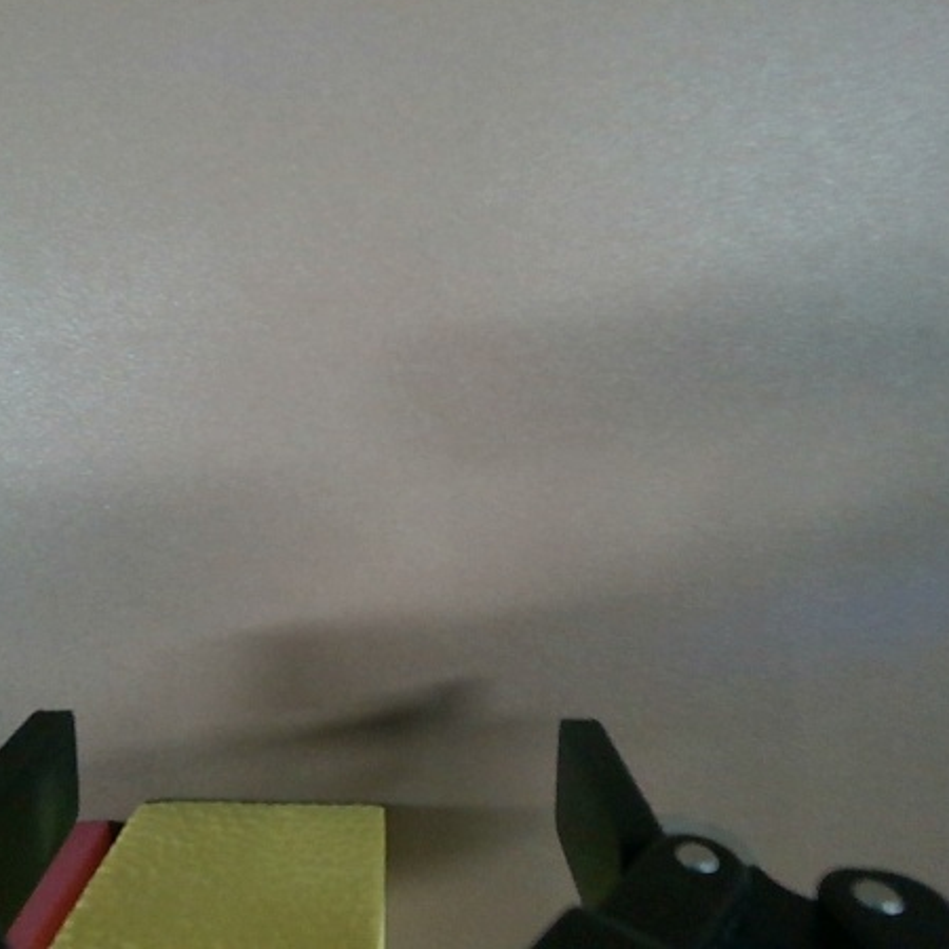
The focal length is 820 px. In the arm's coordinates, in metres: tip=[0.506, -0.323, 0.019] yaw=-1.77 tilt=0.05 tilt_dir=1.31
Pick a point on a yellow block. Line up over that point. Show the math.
Yellow block: pixel (197, 874)
Going straight down, the gripper lands at: (330, 711)
Gap right in the picture ≈ -0.026 m
Gap up in the picture ≈ -0.025 m
Picture right, in the arm's axes = (cos(yaw), sin(yaw)) = (cos(-1.77), sin(-1.77)) = (-0.198, -0.980)
Picture up, in the arm's axes = (-sin(yaw), cos(yaw)) = (0.980, -0.198)
Move = gap right × picture right + gap up × picture up = -0.026 × (-0.198, -0.980) + (-0.025) × (0.980, -0.198) = (-0.019, 0.030) m
New position = tip + move = (0.506, -0.323) + (-0.019, 0.030) = (0.487, -0.293) m
Length of the move = √((-0.019)² + 0.030²) = 0.036 m
Lined up to begin with (within 0.02 m)? 0.036 ≥ 0.02, so no
